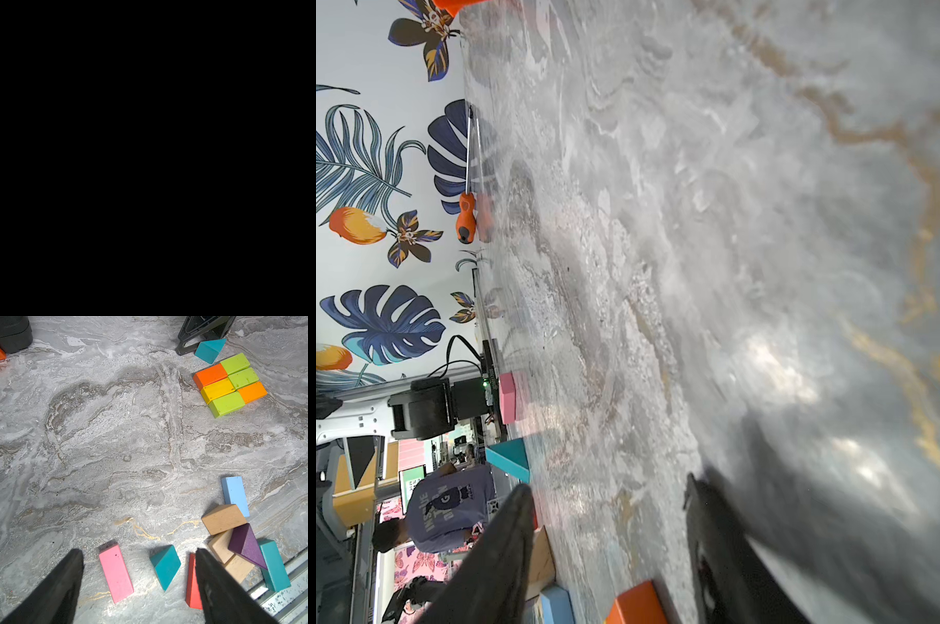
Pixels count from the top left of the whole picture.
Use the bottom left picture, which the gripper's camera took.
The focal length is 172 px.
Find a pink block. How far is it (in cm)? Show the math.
Location: (116, 572)
Opposite edges: (104, 574), (126, 567)
Span in the image = √((126 - 104)² + (574 - 567)²) = 23 px
Real span ≈ 3.0 cm
Distance = focal length · real span / span in the image = 172 · 3.0 / 23 = 22.4 cm
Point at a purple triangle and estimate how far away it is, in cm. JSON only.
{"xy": [244, 545], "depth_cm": 23.0}
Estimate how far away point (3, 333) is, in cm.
26.4
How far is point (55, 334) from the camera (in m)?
0.324
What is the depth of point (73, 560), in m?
0.084
